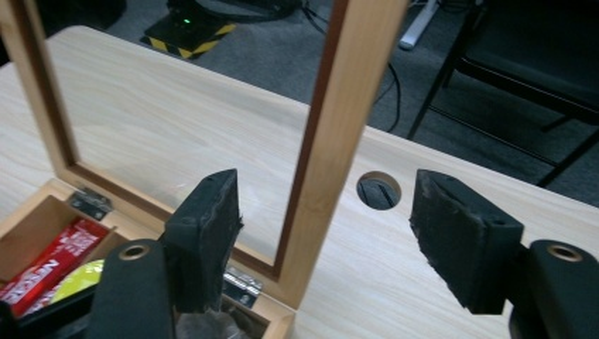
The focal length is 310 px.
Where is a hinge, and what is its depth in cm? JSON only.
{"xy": [242, 287], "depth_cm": 21.1}
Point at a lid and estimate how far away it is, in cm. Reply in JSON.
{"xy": [150, 123], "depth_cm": 38.7}
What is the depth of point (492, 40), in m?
0.861
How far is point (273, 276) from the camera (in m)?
0.199
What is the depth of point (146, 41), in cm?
147.9
